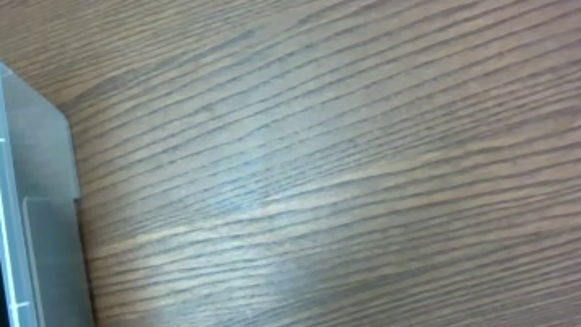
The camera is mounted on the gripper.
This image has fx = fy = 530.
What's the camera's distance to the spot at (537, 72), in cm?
38.1cm
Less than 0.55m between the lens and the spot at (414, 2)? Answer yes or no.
yes
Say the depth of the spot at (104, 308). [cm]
36.0cm
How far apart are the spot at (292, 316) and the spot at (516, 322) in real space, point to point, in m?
0.143m
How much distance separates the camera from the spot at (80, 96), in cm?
38.0cm
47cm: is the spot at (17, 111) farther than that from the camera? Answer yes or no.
no
